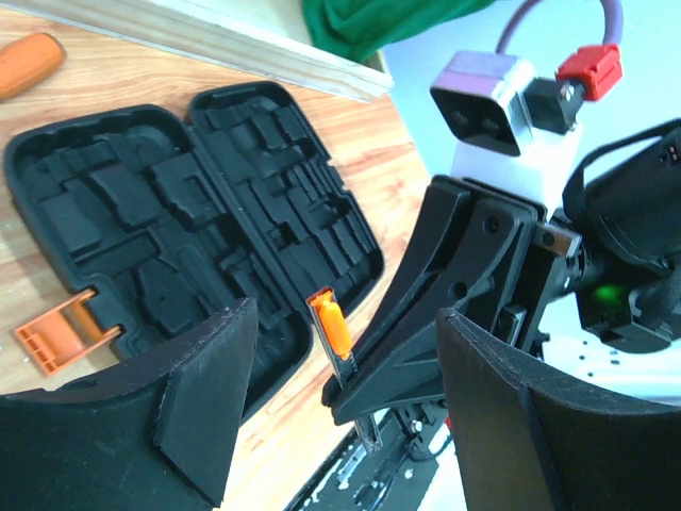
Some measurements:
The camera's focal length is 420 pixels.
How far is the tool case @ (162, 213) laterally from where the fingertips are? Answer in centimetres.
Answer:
Left by 15.3 cm.
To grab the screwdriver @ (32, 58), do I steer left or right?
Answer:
Left.
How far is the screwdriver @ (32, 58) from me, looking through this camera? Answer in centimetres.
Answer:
29.1 cm.
